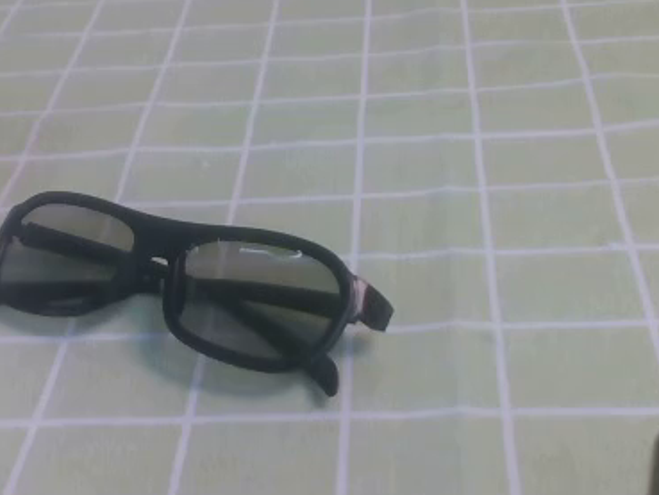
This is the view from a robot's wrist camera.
**Does the camera see the point at <325, 54> from a shorter distance than the point at <538, 385>?
A) Yes B) No**
B

**The point at <115, 317> is how far from the point at <538, 385>?
A) 0.231 m B) 0.152 m C) 0.066 m D) 0.100 m**
B

**how far is the point at <508, 204> from the point at <325, 54> in real life
A) 0.332 m B) 0.157 m**
B

**Quick one: depth of the point at <27, 388>?
A) 0.254 m B) 0.516 m C) 0.178 m D) 0.362 m**
D

**If you stretched a string from the point at <384, 138> straight to the point at <386, 134>, how long would it be?**
0.003 m

**Tell me the distance from the viewpoint to the point at <115, 317>.
A) 0.788 m B) 0.389 m C) 0.094 m D) 0.192 m**
B

**does the point at <508, 204> sit further than 0.7 m away from the lens
A) No B) Yes**
A

**I want to know how far the point at <386, 134> is from the camera.
A) 0.769 m B) 0.474 m C) 2.019 m D) 1.246 m**
B

